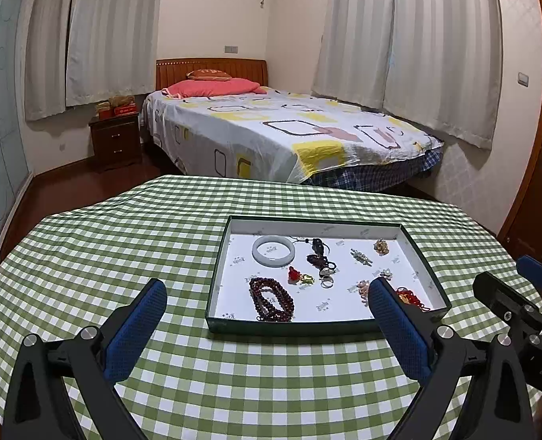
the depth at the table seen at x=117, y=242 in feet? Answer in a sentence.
In camera coordinates, the table seen at x=117, y=242 has a depth of 1.3ft.
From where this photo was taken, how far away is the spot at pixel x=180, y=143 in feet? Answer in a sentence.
Along the camera's viewing axis, the spot at pixel x=180, y=143 is 4.4ft out.
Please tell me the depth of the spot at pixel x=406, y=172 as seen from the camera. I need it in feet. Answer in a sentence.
The picture puts the spot at pixel x=406, y=172 at a depth of 4.0ft.
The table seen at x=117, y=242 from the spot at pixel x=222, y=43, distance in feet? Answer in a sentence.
The real-world distance between the table seen at x=117, y=242 and the spot at pixel x=222, y=43 is approximately 9.0ft.
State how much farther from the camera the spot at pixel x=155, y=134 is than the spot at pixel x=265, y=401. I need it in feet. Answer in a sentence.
Along the optical axis, the spot at pixel x=155, y=134 lies beyond the spot at pixel x=265, y=401 by 5.2ft.
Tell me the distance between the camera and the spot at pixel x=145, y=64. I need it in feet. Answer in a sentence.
The depth of the spot at pixel x=145, y=64 is 5.7ft.
